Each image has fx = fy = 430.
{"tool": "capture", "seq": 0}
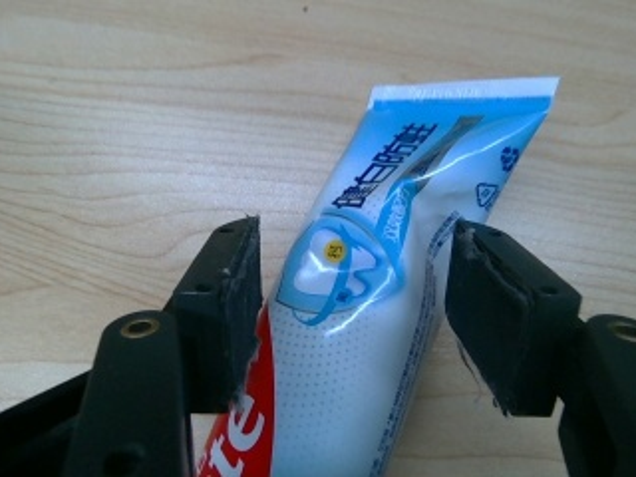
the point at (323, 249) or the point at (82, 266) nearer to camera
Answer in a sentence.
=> The point at (323, 249) is in front.
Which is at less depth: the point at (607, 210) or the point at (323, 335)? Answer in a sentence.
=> I'd say the point at (323, 335).
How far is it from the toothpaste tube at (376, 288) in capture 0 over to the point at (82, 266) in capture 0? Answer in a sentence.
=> That's roughly 0.094 m.
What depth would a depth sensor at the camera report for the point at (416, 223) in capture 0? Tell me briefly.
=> Looks like 0.106 m.
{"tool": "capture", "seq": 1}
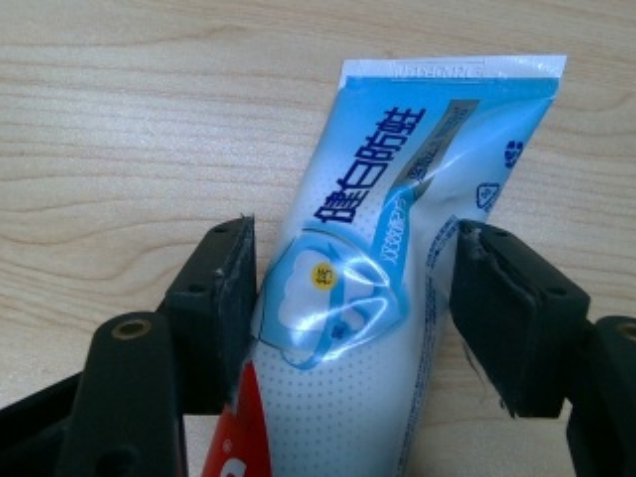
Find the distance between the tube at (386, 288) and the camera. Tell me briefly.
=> Roughly 0.087 m from the viewpoint.
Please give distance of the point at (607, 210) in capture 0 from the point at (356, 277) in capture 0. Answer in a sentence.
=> I get 0.091 m.
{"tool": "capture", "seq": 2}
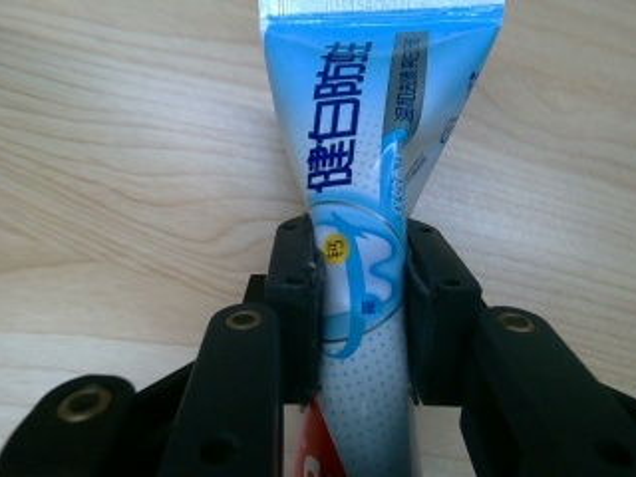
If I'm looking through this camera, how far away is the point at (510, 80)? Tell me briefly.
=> Looks like 0.147 m.
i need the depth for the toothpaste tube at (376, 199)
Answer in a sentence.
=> The camera is 0.084 m from the toothpaste tube at (376, 199).
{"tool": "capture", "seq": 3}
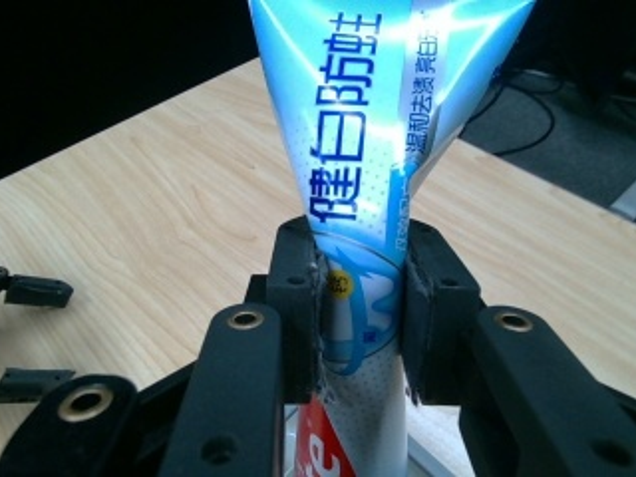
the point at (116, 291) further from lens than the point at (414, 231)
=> yes
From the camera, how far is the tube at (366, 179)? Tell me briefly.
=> 0.084 m from the camera.
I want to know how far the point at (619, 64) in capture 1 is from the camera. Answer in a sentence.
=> I'd estimate 0.132 m.
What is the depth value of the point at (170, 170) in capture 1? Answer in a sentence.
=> I'd estimate 0.122 m.
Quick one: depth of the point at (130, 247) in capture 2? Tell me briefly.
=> Approximately 0.134 m.
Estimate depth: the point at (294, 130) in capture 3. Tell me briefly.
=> Looks like 0.086 m.
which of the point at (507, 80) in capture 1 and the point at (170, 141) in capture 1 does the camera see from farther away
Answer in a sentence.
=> The point at (170, 141) in capture 1 is further away.
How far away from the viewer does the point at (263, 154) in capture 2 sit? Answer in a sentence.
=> The camera is 0.140 m from the point at (263, 154) in capture 2.
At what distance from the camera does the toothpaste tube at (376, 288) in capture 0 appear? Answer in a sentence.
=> It's 0.100 m away.
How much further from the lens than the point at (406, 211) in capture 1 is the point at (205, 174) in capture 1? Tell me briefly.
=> Around 0.028 m, I think.
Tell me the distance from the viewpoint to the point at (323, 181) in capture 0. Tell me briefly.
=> 0.142 m or so.
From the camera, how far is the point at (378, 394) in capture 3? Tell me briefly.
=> Approximately 0.093 m.
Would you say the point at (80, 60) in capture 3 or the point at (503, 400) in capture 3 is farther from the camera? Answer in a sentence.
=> The point at (80, 60) in capture 3 is further.
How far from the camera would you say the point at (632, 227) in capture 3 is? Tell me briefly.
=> Estimated at 0.360 m.
